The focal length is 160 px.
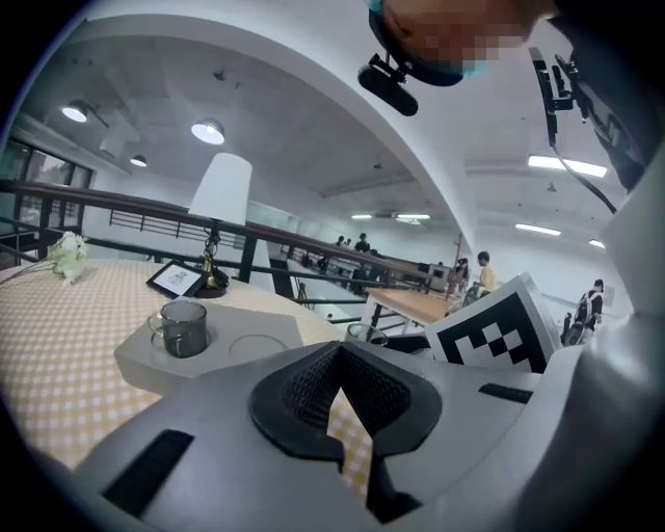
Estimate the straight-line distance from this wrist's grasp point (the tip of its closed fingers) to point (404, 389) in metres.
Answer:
0.057

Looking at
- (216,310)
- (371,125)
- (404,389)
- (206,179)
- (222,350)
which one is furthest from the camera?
(371,125)

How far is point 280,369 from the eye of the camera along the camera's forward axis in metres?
0.071

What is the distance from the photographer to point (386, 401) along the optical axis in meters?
0.064

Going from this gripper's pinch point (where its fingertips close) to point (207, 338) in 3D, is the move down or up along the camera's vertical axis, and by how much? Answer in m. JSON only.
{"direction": "down", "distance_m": 0.044}

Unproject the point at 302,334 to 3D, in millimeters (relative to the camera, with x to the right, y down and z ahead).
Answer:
(-78, 163, 343)

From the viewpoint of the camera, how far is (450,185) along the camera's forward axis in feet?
6.173

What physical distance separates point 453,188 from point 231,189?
2.821m

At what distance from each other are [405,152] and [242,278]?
1723 millimetres

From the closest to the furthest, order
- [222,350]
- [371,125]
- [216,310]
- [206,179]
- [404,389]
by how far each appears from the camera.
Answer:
[404,389] < [222,350] < [216,310] < [206,179] < [371,125]

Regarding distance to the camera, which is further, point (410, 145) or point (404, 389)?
point (410, 145)

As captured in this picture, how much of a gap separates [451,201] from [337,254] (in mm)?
2113

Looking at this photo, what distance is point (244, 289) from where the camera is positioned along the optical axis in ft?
1.565

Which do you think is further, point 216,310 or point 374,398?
point 216,310

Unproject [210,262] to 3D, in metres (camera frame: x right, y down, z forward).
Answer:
(-0.347, -0.004, 0.367)

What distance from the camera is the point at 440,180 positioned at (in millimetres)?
1621

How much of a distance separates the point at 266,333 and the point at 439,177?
226.4cm

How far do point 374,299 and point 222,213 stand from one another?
3.374ft

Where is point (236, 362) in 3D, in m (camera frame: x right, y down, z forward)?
(-0.118, 0.116, 0.150)

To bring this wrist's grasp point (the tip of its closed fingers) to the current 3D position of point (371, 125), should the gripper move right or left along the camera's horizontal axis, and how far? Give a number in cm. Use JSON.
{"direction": "right", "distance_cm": 28.7}

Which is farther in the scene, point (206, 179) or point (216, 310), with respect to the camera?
point (206, 179)

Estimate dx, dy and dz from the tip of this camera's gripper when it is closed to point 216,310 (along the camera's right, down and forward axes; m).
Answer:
(-0.213, 0.026, 0.117)

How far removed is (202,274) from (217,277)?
5.8 cm

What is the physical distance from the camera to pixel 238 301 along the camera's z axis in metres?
0.385

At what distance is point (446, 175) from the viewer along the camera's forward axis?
174.2cm

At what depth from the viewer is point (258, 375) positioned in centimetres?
6.4

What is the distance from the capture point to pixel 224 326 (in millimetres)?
199
